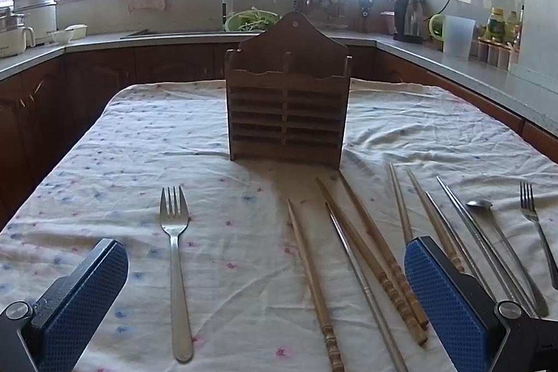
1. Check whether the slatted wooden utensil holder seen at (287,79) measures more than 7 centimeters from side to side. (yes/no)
yes
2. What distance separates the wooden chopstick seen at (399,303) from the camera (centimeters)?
approximately 21.8 centimeters
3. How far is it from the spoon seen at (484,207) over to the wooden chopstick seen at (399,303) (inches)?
approximately 7.5 inches
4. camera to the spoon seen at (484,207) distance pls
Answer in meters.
approximately 0.321 meters
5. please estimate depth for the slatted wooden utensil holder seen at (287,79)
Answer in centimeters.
approximately 38.3 centimeters
